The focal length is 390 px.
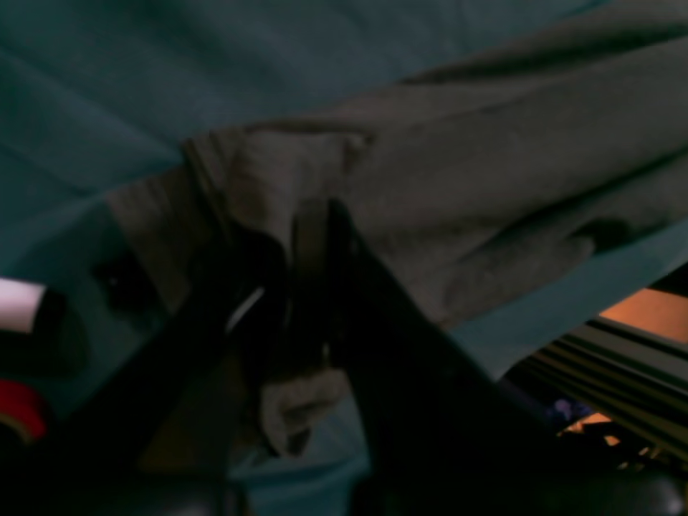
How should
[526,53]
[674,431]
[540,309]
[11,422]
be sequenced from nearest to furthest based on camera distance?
[11,422]
[526,53]
[540,309]
[674,431]

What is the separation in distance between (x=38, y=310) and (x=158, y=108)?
87mm

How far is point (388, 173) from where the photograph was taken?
169 millimetres

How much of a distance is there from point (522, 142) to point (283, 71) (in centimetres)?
11.5

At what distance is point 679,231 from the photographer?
10.67 inches

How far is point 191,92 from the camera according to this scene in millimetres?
144

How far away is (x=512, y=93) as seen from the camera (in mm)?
187

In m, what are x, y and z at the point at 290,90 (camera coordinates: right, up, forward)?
(-0.022, 0.068, 0.158)

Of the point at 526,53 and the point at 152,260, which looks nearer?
the point at 152,260

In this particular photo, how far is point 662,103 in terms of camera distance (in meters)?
0.22

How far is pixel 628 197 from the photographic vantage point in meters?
0.23

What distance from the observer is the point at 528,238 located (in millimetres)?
211

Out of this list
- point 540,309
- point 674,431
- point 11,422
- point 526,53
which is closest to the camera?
point 11,422

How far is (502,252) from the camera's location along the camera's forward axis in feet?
0.68

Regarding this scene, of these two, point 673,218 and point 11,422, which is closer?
point 11,422

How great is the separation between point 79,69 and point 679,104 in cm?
28.4

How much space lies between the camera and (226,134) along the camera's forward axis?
0.15m

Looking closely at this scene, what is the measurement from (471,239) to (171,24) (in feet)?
0.52

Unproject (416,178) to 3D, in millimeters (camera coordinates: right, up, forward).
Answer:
(31, 35, 175)

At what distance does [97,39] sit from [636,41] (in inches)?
9.66

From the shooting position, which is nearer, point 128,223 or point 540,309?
point 128,223

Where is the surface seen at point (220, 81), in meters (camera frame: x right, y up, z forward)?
(-0.048, 0.068, 0.147)

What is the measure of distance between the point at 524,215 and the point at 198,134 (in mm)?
160
